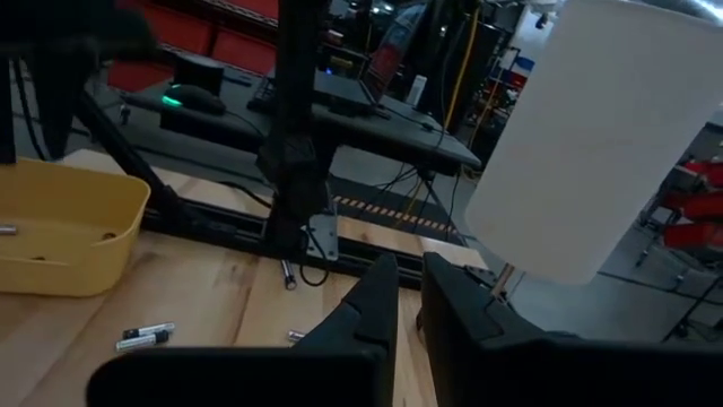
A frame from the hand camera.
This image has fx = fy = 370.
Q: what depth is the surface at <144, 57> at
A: 29.3 cm
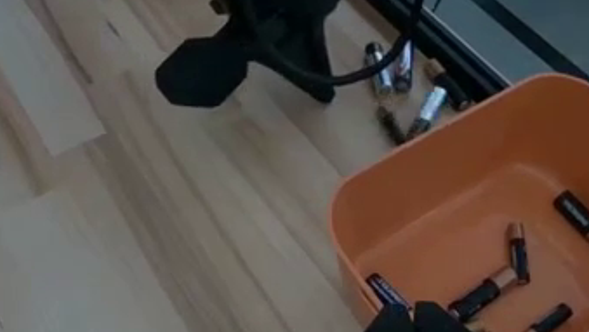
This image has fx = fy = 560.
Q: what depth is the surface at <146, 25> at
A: 49.8 cm
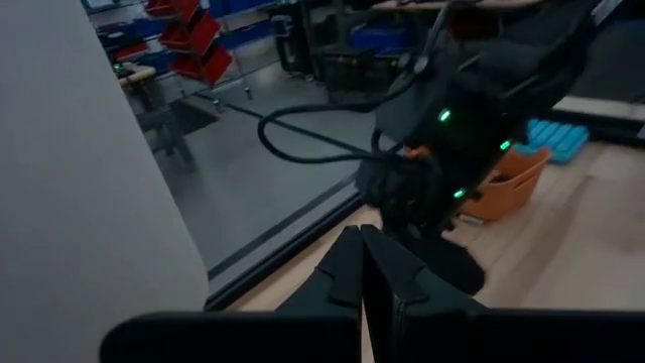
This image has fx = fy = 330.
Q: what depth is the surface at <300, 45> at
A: 374.6 cm
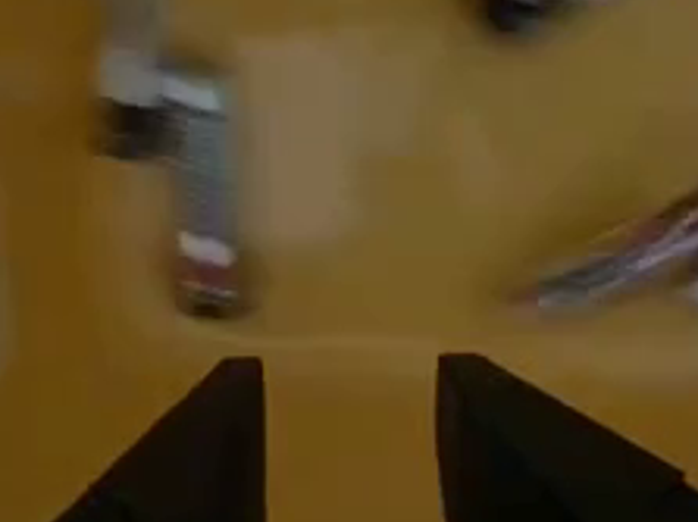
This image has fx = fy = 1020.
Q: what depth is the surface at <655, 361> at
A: 21.7 cm
